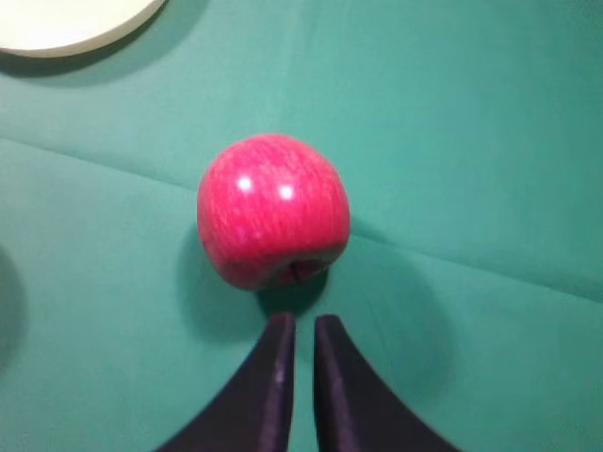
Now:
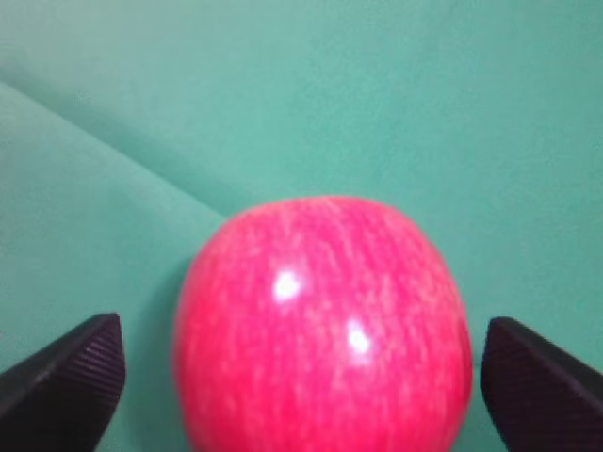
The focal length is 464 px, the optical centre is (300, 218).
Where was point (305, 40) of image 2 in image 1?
[231, 97]
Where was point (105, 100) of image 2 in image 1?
[126, 152]
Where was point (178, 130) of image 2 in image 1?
[170, 158]
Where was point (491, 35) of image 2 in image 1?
[331, 72]
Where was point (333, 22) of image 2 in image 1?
[244, 84]
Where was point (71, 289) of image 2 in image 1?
[125, 255]
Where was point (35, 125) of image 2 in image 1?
[89, 174]
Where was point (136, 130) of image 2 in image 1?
[146, 163]
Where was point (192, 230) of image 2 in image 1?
[189, 207]
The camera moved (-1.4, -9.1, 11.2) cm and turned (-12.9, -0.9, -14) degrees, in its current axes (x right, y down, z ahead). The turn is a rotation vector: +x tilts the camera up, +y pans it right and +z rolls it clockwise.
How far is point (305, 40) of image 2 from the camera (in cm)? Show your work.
In image 1: (231, 97)
Lens distortion: small
With the camera's turn undone = (231, 97) rotated by (12.9, 0.9, 14) degrees = (280, -36)
Shift in y = -36 − 40 = -76 px
Pixels from centre = -36 − 218 = -254 px
Depth = (focal length × move down − pixels from centre × move ahead) / shift = (464 × (-9.1) − (-254) × 11.2) / (-76) = (-4222.4 − (-2844.8)) / (-76) = -1377.6 / (-76) = 18.1 cm
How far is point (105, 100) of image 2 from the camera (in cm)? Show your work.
In image 1: (126, 152)
Lens distortion: small
With the camera's turn undone = (126, 152) rotated by (12.9, 0.9, 14) degrees = (158, -2)
Shift in y = -2 − 100 = -102 px
Pixels from centre = -2 − 218 = -220 px
Depth = (focal length × move down − pixels from centre × move ahead) / shift = (464 × (-9.1) − (-220) × 11.2) / (-102) = (-4222.4 − (-2464)) / (-102) = -1758.4 / (-102) = 17.2 cm
